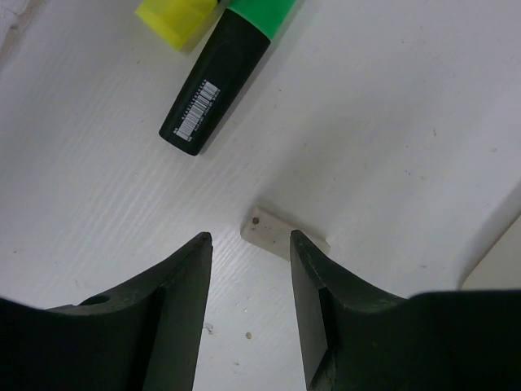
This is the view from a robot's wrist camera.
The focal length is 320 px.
| forward TCP travel left to the green cap | 3.5 inches |
| the small white block located at column 266, row 231 lateral displacement from the jaws | Right by 0.3 inches |
| the small white block located at column 266, row 231 offset from the jaw tips along pointing direction | 1.1 inches |
